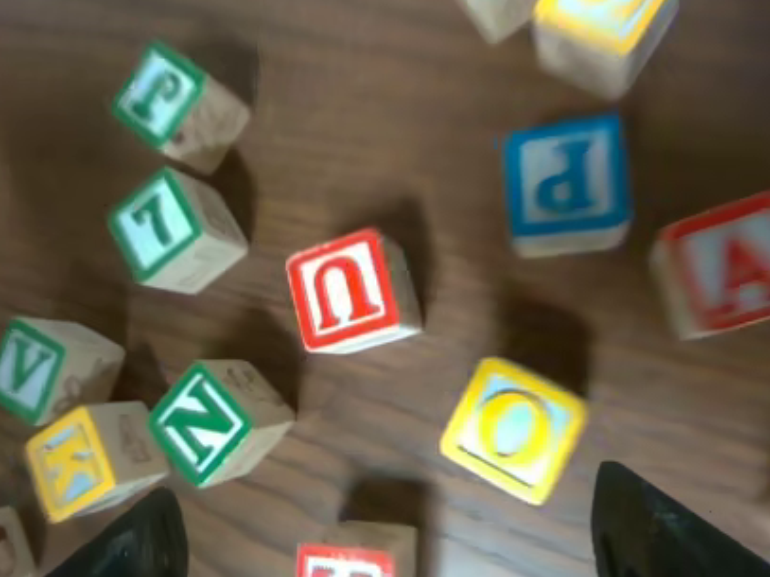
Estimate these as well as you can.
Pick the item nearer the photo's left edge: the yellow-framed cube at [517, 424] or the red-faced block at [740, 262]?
The yellow-framed cube
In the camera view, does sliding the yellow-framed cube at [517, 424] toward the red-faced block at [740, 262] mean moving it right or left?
Right
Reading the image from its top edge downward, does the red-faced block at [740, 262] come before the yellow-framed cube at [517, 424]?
Yes
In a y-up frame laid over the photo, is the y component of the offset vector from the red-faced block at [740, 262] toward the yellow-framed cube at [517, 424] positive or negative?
Negative
